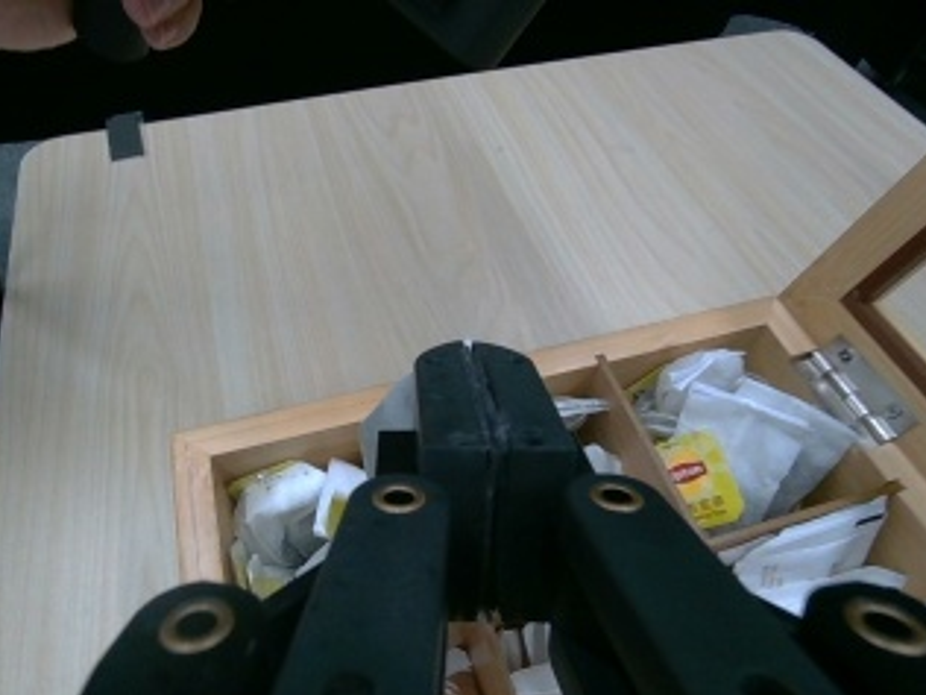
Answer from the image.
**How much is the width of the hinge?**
Something like 0.8 inches.

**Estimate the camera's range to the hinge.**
Its depth is about 8.5 inches.

